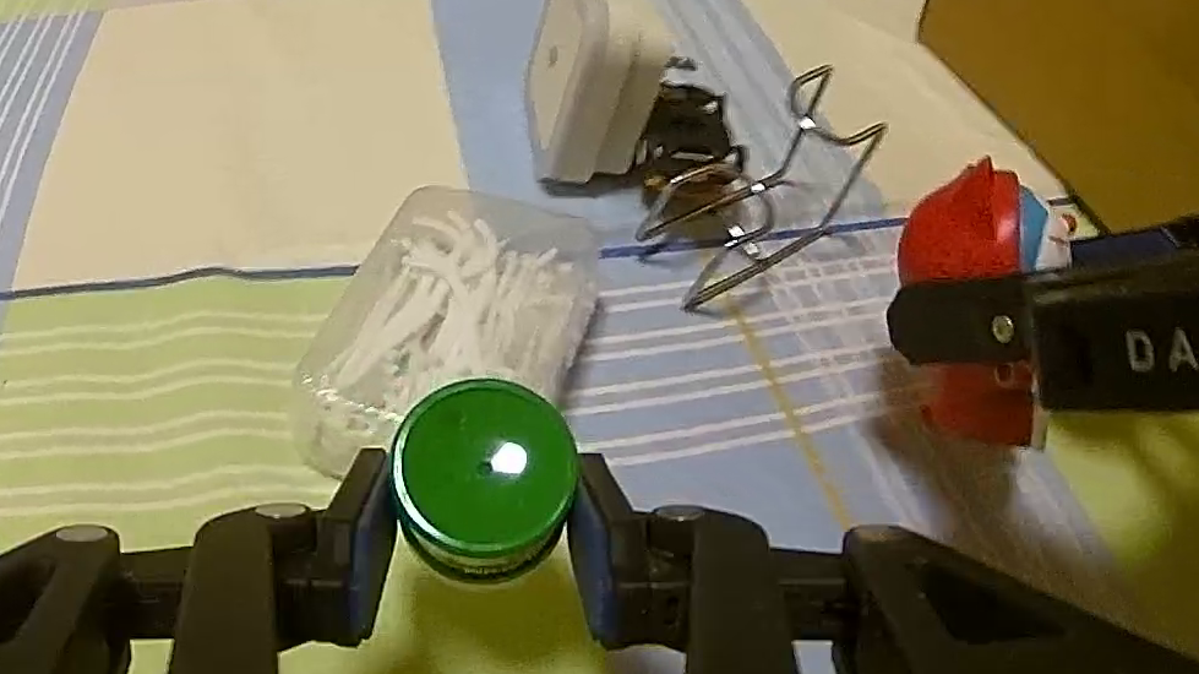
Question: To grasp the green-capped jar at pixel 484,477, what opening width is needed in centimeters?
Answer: 2.9cm

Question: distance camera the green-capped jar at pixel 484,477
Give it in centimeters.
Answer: 13.9cm

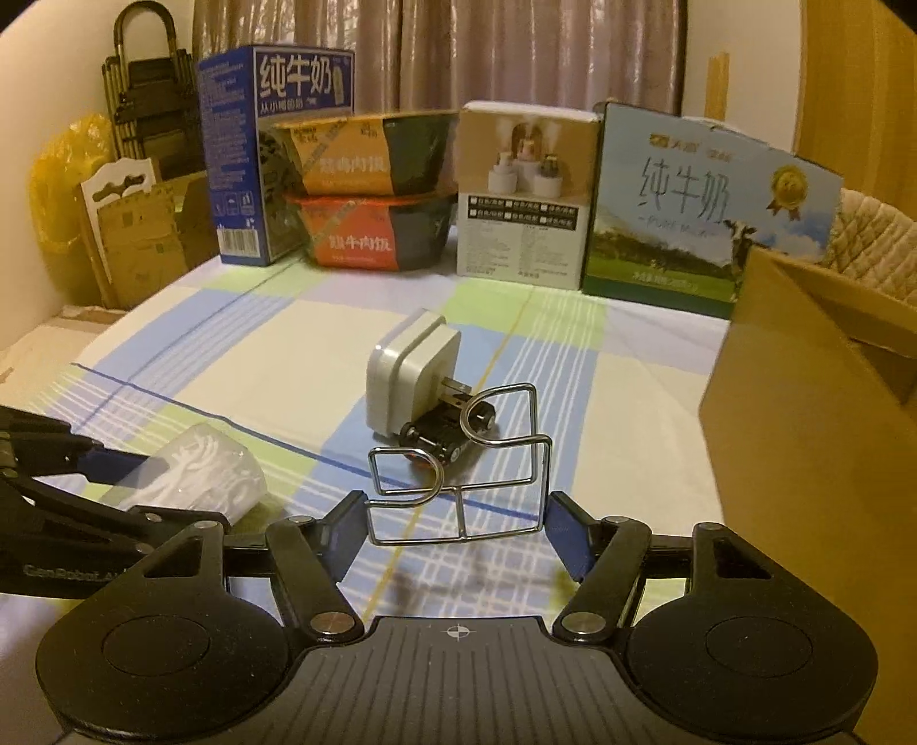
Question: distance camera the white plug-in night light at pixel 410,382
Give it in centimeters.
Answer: 22.0cm

